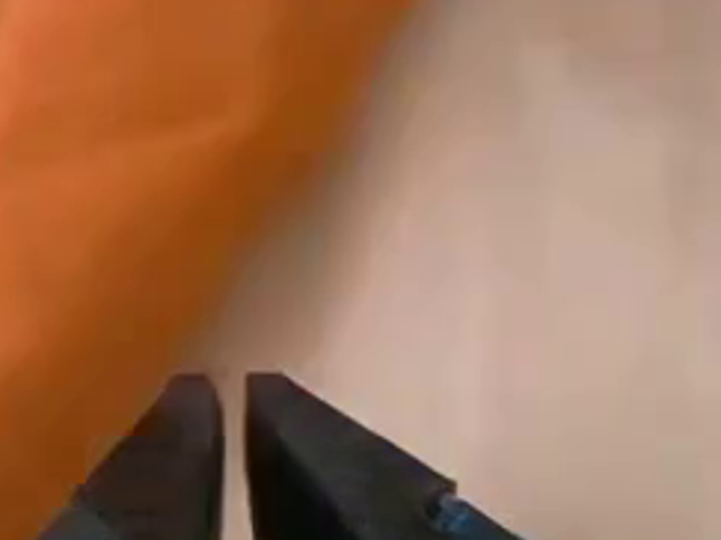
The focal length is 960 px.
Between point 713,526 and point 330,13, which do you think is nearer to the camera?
point 713,526

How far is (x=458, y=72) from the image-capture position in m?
0.160

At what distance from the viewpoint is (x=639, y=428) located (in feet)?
0.457

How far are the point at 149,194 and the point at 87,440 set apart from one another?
1.65 inches

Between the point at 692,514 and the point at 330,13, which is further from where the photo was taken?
the point at 330,13

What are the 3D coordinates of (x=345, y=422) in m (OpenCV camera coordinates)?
(-0.002, 0.014, 0.092)

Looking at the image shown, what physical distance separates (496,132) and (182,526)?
101 millimetres

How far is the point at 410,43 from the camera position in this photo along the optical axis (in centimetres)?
16.3

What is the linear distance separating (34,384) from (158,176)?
0.040m

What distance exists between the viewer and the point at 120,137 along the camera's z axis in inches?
6.18

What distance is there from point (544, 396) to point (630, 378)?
0.011m

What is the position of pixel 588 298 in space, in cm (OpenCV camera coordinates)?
(3.1, 0.4, 14.5)

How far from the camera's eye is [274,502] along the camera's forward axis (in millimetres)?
94

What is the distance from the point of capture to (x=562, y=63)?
6.19 inches

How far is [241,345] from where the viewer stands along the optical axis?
0.152m

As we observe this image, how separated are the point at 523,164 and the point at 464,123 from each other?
11mm

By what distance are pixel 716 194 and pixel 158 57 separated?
0.086 m

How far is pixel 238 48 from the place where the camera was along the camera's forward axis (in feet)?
0.526

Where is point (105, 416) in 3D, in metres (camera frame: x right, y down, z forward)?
(-0.042, 0.024, 0.153)

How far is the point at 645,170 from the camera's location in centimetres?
15.0
